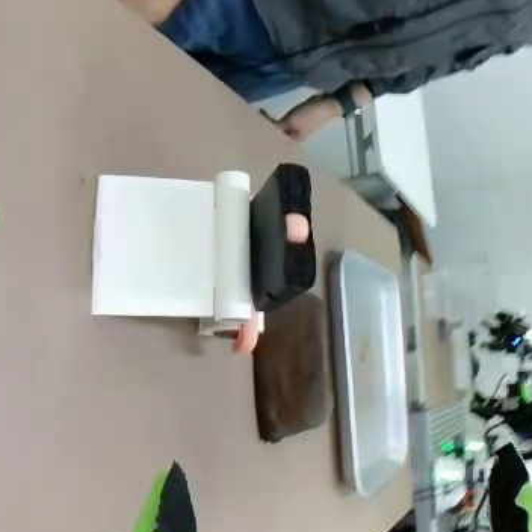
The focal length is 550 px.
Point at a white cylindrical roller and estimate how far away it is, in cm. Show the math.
Position in the image: (233, 286)
Endpoints: (232, 171), (232, 319)
Size in pixels = 319 - 171 = 148 px
Actual size: about 10.8 cm
Depth = focal length * actual size / size in pixels = 550 * 10.8 / 148 = 40.1 cm
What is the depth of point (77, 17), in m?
0.364
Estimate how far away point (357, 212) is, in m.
0.937
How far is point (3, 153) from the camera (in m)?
0.301
